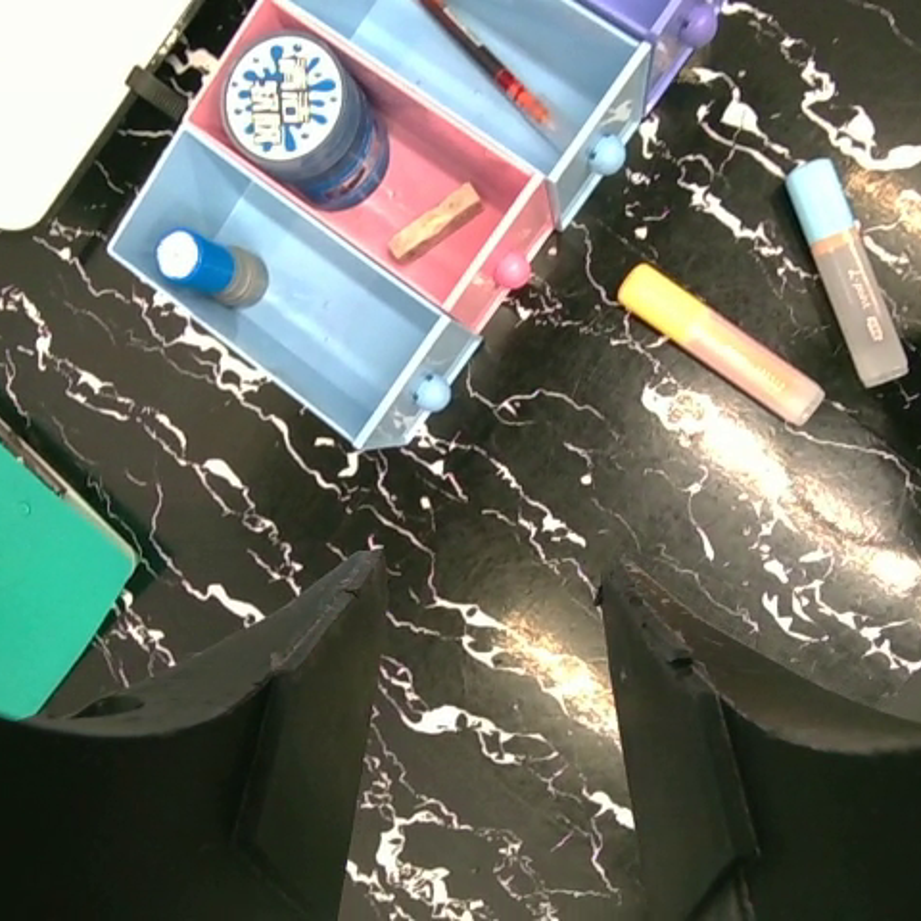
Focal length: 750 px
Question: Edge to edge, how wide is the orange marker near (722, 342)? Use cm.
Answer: The orange marker near (722, 342): about 2.5 centimetres.

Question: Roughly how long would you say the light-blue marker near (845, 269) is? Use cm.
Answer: I make the light-blue marker near (845, 269) about 11.8 centimetres.

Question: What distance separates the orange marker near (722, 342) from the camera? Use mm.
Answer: Depth: 383 millimetres.

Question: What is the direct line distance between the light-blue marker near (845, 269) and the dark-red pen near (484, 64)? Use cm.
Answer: I get 22.0 centimetres.

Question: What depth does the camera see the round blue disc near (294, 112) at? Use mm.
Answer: Estimated at 352 millimetres.

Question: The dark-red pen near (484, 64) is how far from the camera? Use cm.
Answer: The camera is 40.4 centimetres from the dark-red pen near (484, 64).

